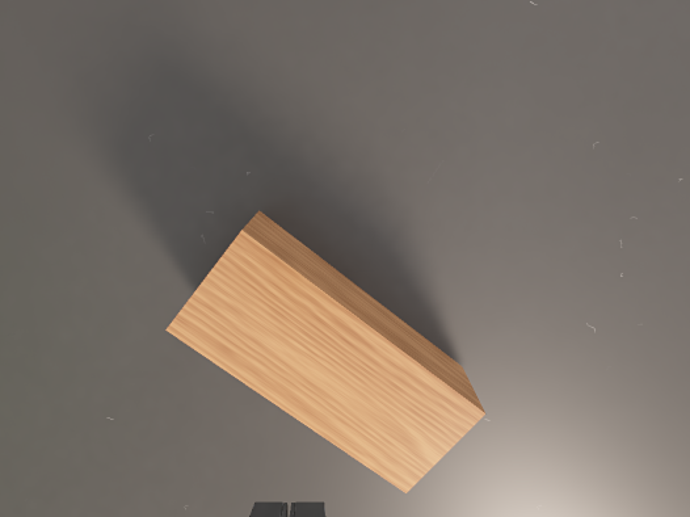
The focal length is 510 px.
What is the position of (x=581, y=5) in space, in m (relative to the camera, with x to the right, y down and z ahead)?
(0.082, -0.087, 0.179)

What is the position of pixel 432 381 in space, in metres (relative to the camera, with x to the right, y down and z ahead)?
(0.030, 0.043, 0.175)

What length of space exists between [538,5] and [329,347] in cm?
13.8

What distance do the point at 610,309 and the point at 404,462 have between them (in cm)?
10.6

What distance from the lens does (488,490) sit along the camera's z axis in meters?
0.231

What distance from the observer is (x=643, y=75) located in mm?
185

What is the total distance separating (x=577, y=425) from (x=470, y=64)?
0.524 feet

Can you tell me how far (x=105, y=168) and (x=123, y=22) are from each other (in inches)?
2.00

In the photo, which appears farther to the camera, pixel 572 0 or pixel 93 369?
pixel 93 369

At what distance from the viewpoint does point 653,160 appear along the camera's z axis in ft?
0.633

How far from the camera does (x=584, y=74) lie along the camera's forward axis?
0.606ft

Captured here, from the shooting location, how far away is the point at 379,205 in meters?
0.196

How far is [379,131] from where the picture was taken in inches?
7.44

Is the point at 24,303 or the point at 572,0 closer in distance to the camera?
the point at 572,0

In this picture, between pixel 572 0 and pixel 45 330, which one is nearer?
pixel 572 0

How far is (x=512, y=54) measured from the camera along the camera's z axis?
0.183 metres

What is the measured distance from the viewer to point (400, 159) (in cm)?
19.2

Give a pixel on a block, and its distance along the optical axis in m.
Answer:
(328, 354), 0.172 m
